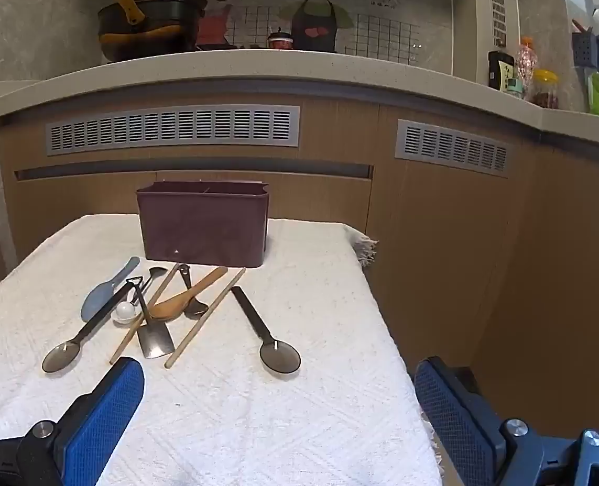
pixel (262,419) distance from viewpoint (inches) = 8.5
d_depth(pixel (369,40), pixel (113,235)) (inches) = 19.0
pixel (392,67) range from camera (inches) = 20.5
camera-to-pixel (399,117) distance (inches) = 22.9
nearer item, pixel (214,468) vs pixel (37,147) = pixel (214,468)
